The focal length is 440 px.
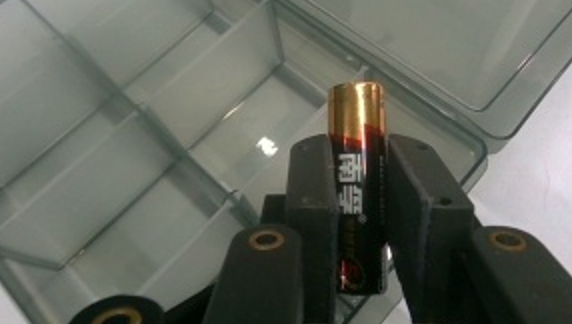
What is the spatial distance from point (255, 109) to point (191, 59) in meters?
0.044

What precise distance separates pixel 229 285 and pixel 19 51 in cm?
19.8

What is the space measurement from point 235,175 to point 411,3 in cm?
11.6

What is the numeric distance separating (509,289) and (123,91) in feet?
0.623

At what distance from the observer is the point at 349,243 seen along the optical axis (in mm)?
92

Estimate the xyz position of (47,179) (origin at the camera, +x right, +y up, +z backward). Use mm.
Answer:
(-102, -7, -195)

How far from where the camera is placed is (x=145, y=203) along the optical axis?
0.183m

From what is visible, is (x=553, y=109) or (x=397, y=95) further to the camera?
(x=553, y=109)

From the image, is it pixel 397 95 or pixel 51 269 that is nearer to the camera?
pixel 397 95

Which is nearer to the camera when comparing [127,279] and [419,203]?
[419,203]

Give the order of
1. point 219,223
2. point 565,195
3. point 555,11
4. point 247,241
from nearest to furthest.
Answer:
point 247,241 → point 219,223 → point 565,195 → point 555,11

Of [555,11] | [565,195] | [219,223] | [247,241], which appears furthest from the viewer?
[555,11]

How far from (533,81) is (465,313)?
0.147m

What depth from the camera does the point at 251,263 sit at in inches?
2.59

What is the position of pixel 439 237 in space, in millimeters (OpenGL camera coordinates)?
(26, -13, -71)

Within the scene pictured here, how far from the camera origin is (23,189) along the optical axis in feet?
0.637

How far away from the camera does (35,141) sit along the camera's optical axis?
0.625 feet

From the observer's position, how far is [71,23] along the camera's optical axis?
213 mm

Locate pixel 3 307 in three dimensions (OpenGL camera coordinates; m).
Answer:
(-0.110, -0.056, -0.177)

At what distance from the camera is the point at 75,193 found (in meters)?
0.155

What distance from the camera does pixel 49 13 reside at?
0.661 ft

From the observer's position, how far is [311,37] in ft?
0.559

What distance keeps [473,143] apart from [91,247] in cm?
15.0
